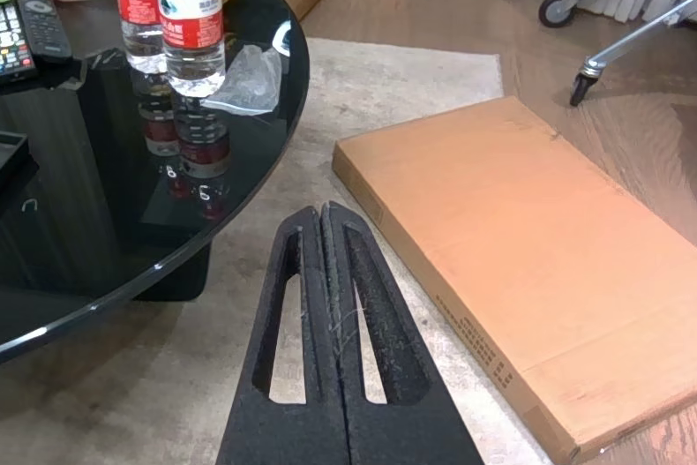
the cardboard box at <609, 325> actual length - 71.9 cm.
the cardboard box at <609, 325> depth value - 91.3 cm.
